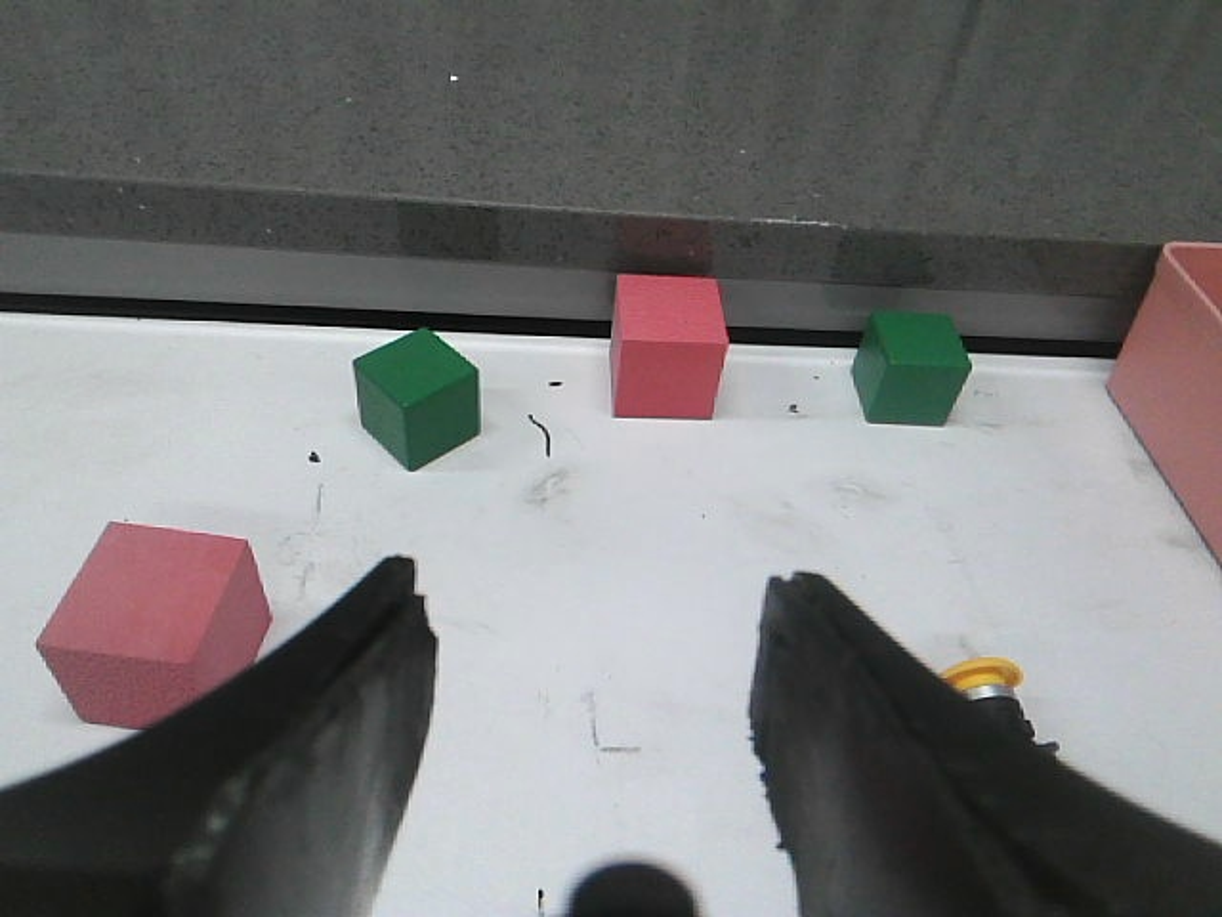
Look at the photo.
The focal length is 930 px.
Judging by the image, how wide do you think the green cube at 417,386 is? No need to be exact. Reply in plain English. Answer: 69 millimeters, roughly.
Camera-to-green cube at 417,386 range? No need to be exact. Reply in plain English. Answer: Close to 482 millimeters.
